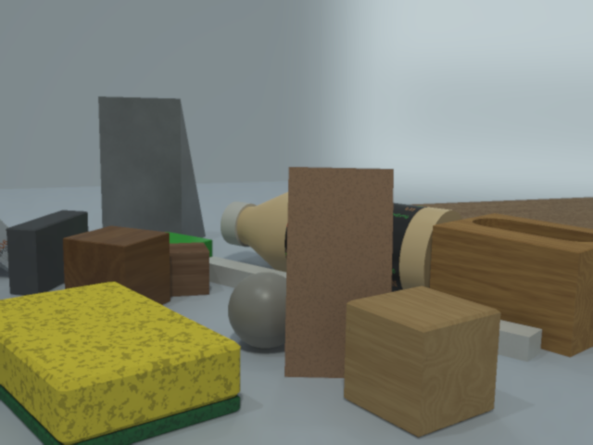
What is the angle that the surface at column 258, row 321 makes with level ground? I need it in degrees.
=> 90°
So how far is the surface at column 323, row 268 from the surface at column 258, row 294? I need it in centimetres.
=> 4 centimetres
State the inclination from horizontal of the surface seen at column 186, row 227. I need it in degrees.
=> 90°
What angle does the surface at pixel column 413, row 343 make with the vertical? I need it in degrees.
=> 0°
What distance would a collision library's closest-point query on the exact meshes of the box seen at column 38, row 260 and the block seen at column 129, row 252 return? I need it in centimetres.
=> 3 centimetres
